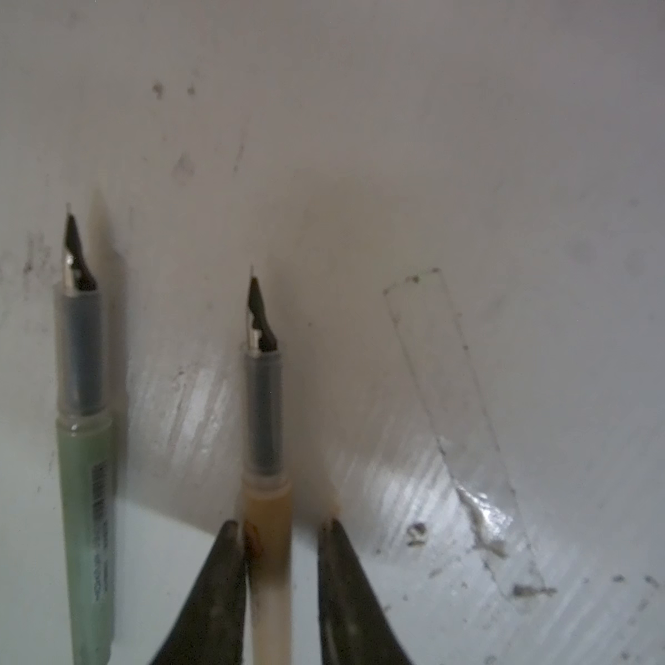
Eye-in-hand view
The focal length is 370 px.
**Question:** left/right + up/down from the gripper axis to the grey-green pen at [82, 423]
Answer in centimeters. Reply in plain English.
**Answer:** To line the gripper up with the grey-green pen at [82, 423] in its own frame, it should move 4.6 cm to the left and 3.1 cm up.

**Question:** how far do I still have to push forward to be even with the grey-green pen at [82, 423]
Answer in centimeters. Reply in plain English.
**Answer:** 0.5 cm or so.

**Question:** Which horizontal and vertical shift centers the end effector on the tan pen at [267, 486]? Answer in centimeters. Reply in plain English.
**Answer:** 0.4 cm to the left and 1.8 cm up, roughly.

